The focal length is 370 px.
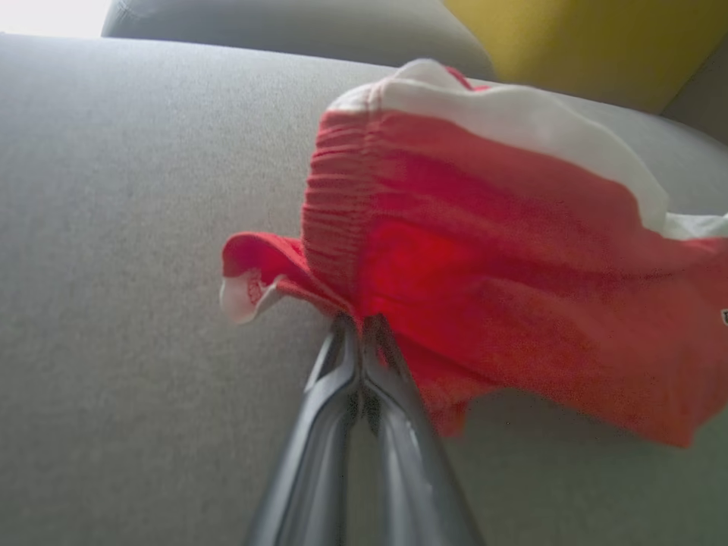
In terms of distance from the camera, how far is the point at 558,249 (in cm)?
12.7

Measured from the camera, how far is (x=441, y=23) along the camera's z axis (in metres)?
0.602

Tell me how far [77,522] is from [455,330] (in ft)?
0.409

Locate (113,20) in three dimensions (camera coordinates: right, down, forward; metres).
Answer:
(-0.299, -0.302, 0.435)

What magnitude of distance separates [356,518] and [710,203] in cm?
39.2

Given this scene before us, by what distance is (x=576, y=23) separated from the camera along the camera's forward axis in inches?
21.22

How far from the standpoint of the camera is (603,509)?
13.4 centimetres

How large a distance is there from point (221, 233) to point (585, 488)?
18.0cm

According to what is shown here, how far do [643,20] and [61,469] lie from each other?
2.548ft

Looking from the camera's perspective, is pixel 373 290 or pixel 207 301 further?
pixel 207 301

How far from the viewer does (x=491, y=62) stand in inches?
24.96

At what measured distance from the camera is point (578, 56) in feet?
1.852

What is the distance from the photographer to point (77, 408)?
110mm

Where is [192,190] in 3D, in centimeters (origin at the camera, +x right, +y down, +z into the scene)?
(-8.1, -3.9, 17.6)

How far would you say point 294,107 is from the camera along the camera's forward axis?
24.7 cm

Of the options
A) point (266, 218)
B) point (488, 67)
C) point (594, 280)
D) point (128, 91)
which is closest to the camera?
point (594, 280)

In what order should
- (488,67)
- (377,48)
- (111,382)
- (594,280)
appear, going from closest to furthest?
(111,382), (594,280), (377,48), (488,67)

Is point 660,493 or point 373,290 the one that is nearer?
point 373,290

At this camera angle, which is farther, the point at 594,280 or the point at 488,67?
the point at 488,67

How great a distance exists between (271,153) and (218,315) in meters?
0.107

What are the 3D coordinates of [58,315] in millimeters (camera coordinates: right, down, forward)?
(-107, 15, 125)

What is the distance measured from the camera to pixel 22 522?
0.090 metres

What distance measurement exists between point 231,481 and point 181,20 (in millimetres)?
515
